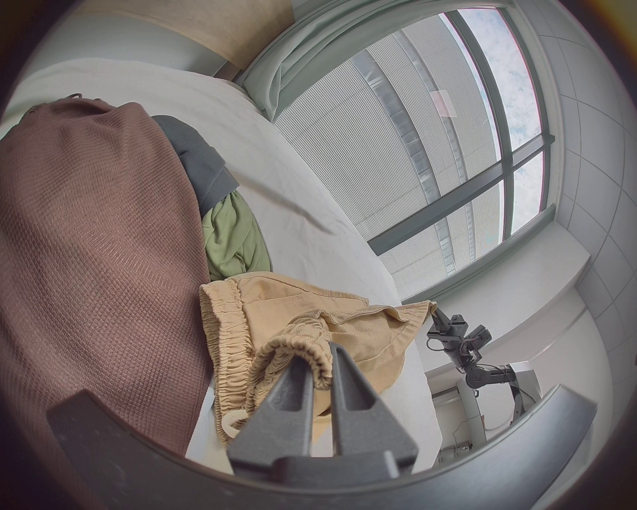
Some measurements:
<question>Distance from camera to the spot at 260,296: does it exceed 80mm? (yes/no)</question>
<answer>Yes</answer>
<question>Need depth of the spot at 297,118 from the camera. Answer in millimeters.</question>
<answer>Around 879mm.</answer>
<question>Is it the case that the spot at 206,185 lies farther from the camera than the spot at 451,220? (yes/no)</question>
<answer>No</answer>
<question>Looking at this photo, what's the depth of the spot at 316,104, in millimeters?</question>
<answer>About 827mm from the camera.</answer>
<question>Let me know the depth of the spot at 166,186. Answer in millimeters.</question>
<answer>114mm.</answer>
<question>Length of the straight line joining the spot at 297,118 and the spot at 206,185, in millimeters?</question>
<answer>Around 1064mm.</answer>
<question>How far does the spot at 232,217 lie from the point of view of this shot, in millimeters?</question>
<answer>It's roughly 180mm from the lens.</answer>
